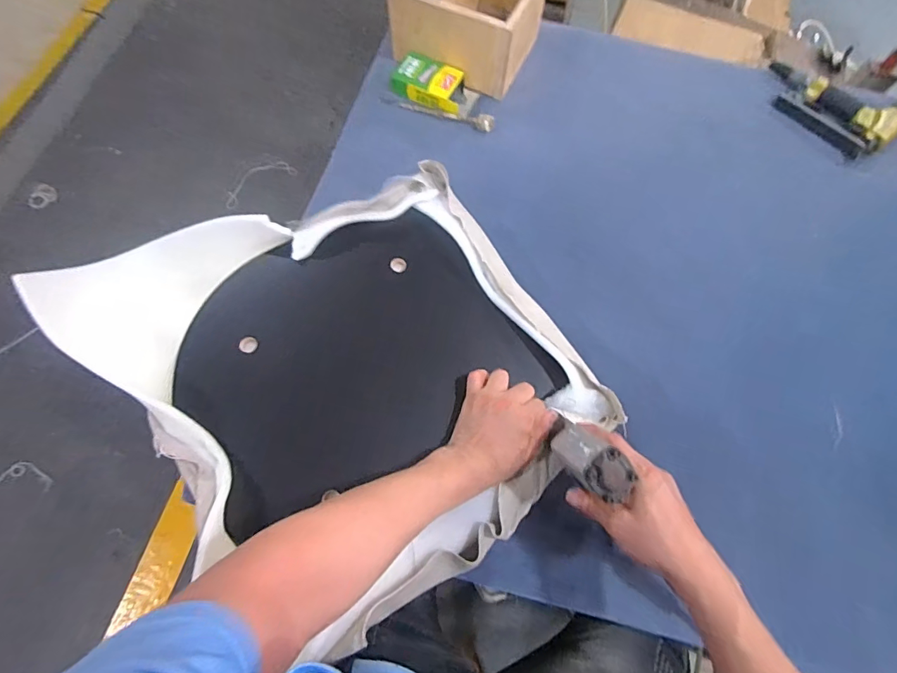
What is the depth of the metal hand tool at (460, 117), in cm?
79.9
